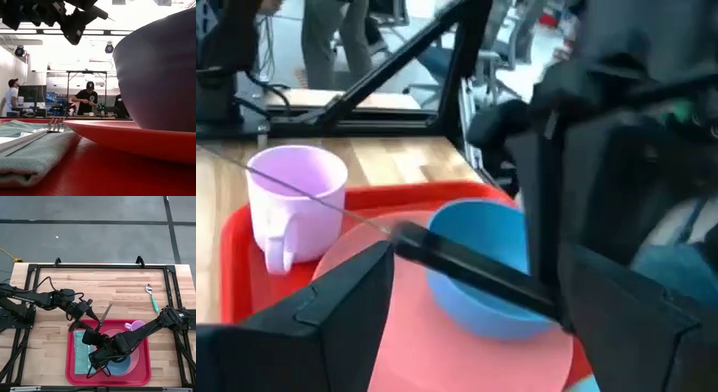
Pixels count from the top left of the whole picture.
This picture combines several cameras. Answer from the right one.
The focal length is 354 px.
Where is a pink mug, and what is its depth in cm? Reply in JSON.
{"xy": [295, 201], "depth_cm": 29.3}
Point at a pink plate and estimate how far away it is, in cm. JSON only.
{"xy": [414, 337], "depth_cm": 30.9}
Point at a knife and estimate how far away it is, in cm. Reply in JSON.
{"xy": [469, 267], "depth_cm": 12.5}
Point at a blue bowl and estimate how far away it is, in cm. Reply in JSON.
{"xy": [469, 218], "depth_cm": 37.1}
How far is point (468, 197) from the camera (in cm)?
51.8
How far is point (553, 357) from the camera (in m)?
0.30
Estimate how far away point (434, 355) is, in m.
0.30
